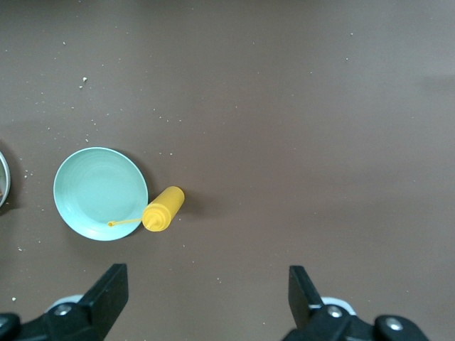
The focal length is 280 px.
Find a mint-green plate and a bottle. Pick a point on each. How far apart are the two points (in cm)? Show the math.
Mint-green plate: pixel (100, 187), depth ≈ 58.1 cm
Bottle: pixel (158, 213), depth ≈ 43.4 cm
Gap in the image plane ≈ 16.5 cm
Depth gap = 58.1 − 43.4 = 14.7 cm
Straight-line distance = √(gap in the image plane² + depth gap²) = √(16.5² + 14.7²) = 22.1 cm
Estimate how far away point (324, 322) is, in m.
0.10
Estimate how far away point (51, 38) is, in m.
0.54
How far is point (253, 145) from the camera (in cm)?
56.3
